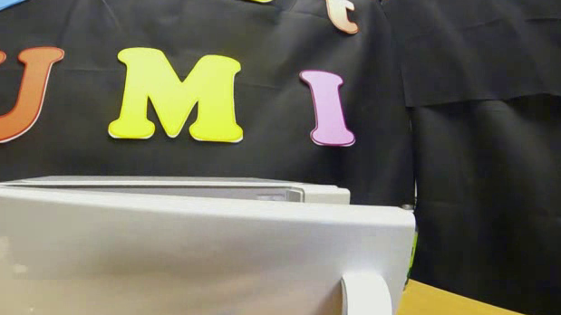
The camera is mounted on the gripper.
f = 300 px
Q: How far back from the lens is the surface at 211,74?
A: 77 centimeters
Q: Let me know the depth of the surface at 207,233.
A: 13 centimeters
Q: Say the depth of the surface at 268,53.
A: 88 centimeters
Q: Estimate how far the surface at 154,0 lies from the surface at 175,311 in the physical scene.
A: 92 centimeters
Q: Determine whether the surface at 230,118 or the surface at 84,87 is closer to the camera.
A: the surface at 84,87
